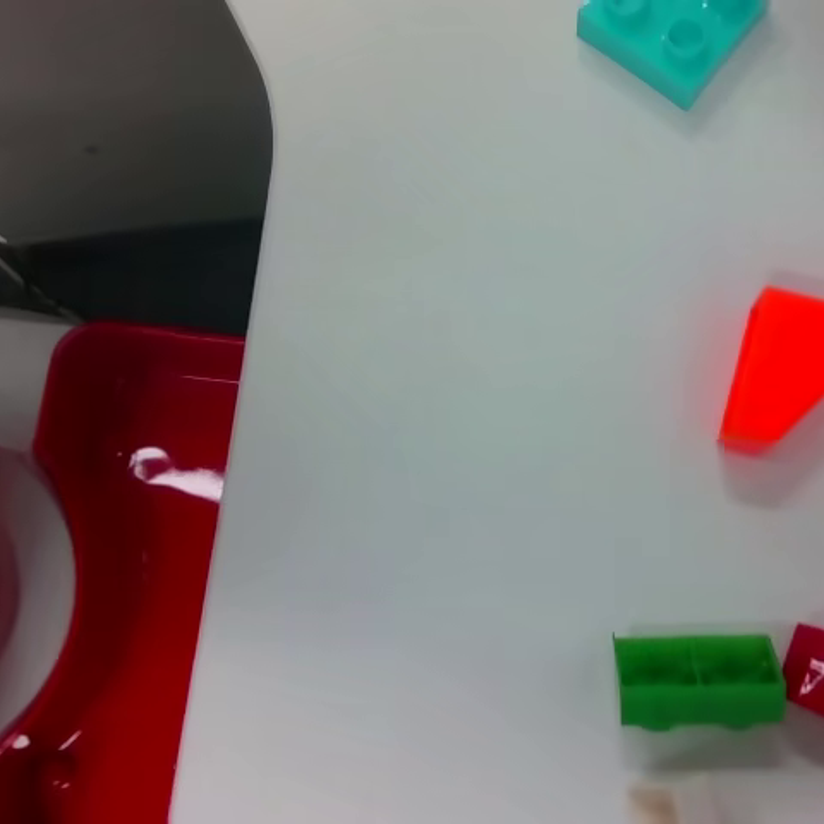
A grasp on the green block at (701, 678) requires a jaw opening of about 1.7 centimetres.
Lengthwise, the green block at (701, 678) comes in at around 3.1 centimetres.
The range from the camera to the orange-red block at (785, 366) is 20.7 centimetres.
